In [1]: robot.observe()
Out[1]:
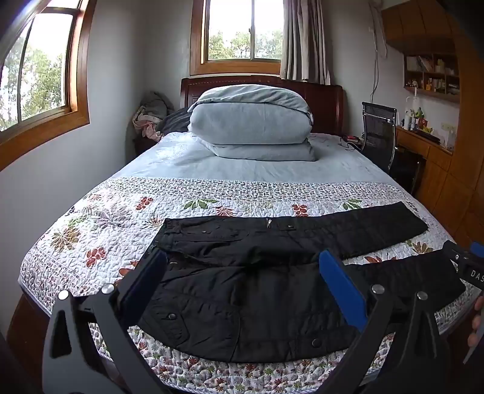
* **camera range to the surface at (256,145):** 1123 mm
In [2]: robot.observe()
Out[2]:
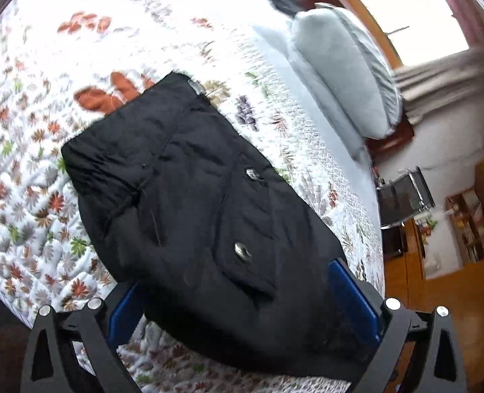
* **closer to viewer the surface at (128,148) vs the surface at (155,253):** the surface at (155,253)
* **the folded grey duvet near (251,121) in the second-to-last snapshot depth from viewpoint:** 1025 mm
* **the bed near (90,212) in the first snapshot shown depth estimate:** 578 mm
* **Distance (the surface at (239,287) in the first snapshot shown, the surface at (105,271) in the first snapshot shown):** 351 mm
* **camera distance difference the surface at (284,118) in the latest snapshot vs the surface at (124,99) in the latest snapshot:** 352 mm
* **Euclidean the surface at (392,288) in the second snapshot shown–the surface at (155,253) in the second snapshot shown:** 2351 mm
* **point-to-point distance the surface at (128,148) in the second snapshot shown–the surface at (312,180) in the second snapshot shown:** 485 mm
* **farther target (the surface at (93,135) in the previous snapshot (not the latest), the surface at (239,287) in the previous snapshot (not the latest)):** the surface at (93,135) in the previous snapshot (not the latest)
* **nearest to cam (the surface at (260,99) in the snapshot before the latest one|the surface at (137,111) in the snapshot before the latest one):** the surface at (260,99) in the snapshot before the latest one
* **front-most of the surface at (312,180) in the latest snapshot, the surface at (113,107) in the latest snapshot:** the surface at (113,107) in the latest snapshot
